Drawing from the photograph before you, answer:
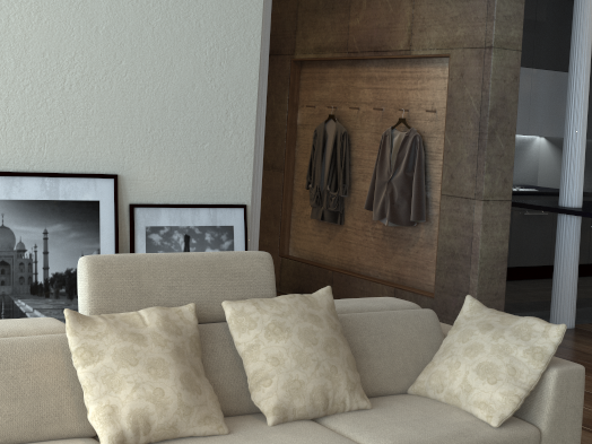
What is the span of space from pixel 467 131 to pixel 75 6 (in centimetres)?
292

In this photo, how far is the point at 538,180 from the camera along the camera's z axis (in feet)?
37.0

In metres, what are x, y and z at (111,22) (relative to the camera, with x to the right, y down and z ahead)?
(-0.93, -1.01, 5.01)

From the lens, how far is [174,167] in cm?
531

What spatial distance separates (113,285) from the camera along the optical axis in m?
3.57

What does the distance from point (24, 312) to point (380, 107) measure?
3660 millimetres

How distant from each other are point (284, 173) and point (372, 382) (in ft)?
15.3

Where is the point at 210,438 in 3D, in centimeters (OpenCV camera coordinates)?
(-28, 72, 340)

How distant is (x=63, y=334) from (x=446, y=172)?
3.94m

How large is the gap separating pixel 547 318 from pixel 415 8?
2.82m

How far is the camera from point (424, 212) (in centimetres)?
711

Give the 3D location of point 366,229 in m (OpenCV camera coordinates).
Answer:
(0.55, 0.06, 7.79)

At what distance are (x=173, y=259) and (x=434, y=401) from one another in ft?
3.90

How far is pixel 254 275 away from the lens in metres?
3.90

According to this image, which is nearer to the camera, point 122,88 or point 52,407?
point 52,407

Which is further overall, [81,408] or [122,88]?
[122,88]

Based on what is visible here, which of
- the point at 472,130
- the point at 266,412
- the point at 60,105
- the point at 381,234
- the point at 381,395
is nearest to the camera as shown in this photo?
the point at 266,412

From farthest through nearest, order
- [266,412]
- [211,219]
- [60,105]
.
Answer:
[211,219]
[60,105]
[266,412]

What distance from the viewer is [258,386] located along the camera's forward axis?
11.9 feet

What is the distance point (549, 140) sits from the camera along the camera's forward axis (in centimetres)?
1112

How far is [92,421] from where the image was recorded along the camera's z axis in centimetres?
323

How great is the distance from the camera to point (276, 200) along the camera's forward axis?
866 centimetres
